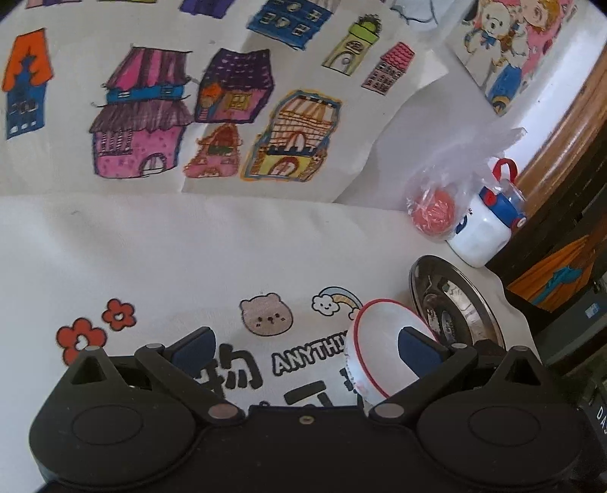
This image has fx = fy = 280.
At what distance from the camera does the steel plates at (x=455, y=303) appear?
A. 63.9 cm
B. 133.8 cm
C. 30.5 cm
D. 14.6 cm
Answer: C
What's the depth of the spot at pixel (x=500, y=371) in this frame?
A. 4.3 cm
B. 2.8 cm
C. 6.7 cm
Answer: C
Kindly provide the distance between the steel plates at (x=455, y=303) and the spot at pixel (x=441, y=179).
A. 9.2 cm
B. 19.7 cm
Answer: B
Q: distance between the spot at pixel (x=508, y=448) and the spot at pixel (x=364, y=109)?
A. 42.3 cm
B. 29.1 cm
C. 20.0 cm
D. 13.8 cm
Answer: B
